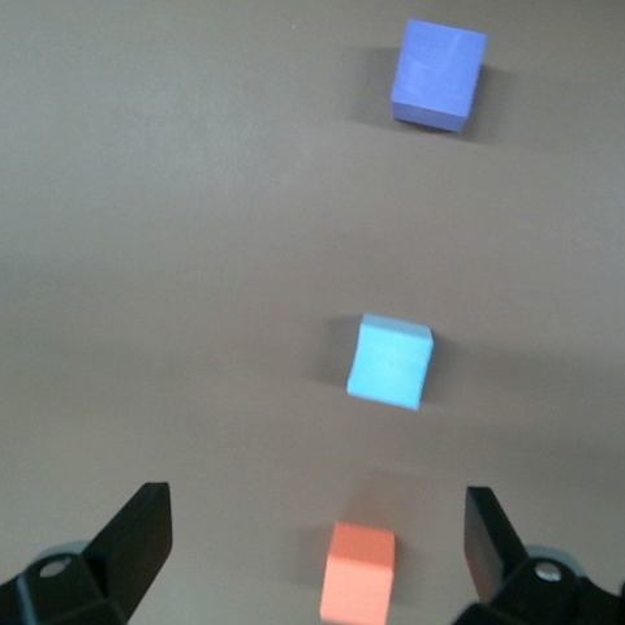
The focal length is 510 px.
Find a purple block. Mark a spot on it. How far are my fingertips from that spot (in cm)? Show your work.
Where the fingertips would meet: at (323, 497), depth ≈ 16.4 cm
Purple block: at (438, 74), depth ≈ 37.7 cm
Ahead = object depth − fingertip depth = 37.7 − 16.4 = 21.3 cm
Right of the fingertips ≈ 7.2 cm
Down from the fingertips ≈ -24.0 cm
Total distance = √(ahead² + right² + down²) = √(21.3² + 7.2² + (-24.0)²) = 32.9 cm
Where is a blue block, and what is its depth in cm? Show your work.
Location: (389, 363)
Edge pixels: (354, 353), (428, 369)
Size in pixels = √((428 − 354)² + (369 − 353)²) = 76 px
Actual size ≈ 6.3 cm
Depth = focal length × actual size ÷ size in pixels = 510 × 6.3 ÷ 76 = 42.3 cm
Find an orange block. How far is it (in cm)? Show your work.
Location: (360, 587)
Edge pixels: (324, 570), (394, 580)
Size in pixels = √((394 − 324)² + (580 − 570)²) = 71 px
Actual size ≈ 6.4 cm
Depth = focal length × actual size ÷ size in pixels = 510 × 6.4 ÷ 71 = 46.0 cm
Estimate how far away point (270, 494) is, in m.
0.513
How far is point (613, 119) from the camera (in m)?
0.424
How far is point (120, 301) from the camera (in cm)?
49.0
